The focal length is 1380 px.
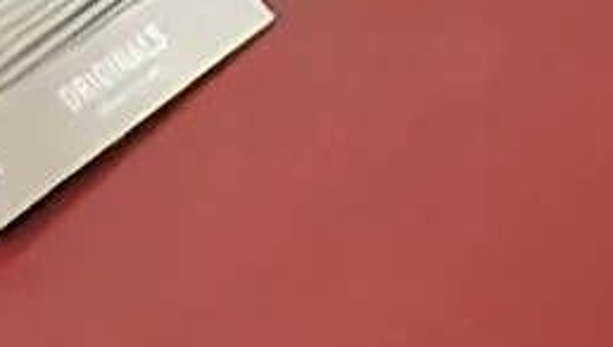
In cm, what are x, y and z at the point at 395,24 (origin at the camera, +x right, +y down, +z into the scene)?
(3.0, -5.0, 46.3)

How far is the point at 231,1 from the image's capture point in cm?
46.4

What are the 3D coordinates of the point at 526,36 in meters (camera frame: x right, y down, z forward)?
(0.071, -0.044, 0.446)

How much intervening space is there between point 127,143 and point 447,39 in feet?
0.364

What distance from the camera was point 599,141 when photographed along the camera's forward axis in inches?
16.64

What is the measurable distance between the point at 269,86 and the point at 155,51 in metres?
0.039

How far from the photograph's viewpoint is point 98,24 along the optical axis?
1.458ft

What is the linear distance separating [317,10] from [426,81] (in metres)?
0.054

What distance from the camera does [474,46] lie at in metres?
0.449

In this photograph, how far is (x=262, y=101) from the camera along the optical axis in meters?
0.442

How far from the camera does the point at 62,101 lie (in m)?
0.423

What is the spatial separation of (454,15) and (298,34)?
53mm

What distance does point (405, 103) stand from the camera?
437 millimetres

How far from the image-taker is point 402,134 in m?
0.432

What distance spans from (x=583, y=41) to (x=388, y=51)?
6.2cm

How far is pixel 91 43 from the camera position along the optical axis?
1.426 ft

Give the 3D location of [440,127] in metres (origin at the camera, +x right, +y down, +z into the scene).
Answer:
(0.042, -0.014, 0.430)
